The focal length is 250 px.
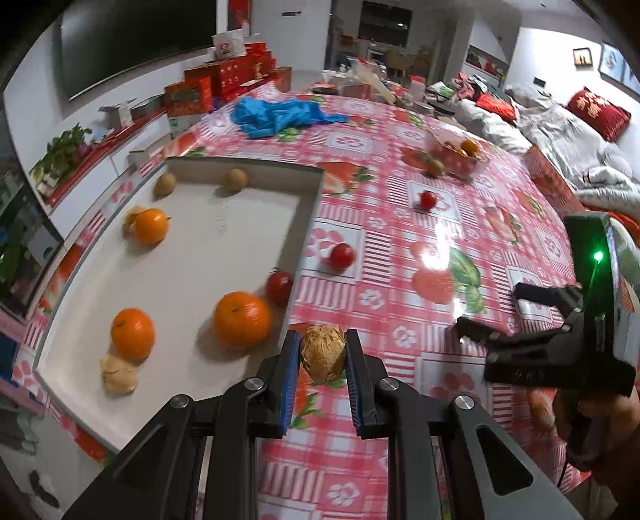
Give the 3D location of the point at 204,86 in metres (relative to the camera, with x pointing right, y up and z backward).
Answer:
(-0.812, 1.287, -1.187)

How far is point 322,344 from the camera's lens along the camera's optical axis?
102 millimetres

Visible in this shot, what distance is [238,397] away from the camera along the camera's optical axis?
0.067 m

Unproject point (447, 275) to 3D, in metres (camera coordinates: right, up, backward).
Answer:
(0.123, -0.002, -0.221)

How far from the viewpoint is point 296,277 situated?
161mm

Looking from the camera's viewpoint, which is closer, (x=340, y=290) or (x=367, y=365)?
(x=367, y=365)

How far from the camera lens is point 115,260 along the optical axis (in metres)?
0.189

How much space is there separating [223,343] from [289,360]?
7.5cm

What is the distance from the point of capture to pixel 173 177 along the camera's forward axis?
24.5 cm

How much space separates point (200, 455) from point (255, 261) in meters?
0.167

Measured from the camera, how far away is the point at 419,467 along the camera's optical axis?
0.040 metres

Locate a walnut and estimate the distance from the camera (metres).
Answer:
(323, 352), 0.100 metres

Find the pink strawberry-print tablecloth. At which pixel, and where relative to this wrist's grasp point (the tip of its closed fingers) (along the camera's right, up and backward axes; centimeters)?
[400,224], offset (8.6, 8.8, -12.6)

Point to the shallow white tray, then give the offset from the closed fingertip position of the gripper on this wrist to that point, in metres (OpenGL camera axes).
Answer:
(208, 248), offset (-0.104, 0.058, -0.078)

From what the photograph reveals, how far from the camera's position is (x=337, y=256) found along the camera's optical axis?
20.2cm

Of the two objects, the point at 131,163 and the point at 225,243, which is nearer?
the point at 225,243

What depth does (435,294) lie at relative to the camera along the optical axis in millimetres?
206

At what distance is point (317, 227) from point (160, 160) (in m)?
0.240

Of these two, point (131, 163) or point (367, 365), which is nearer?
point (367, 365)

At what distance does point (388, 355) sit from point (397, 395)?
109 mm
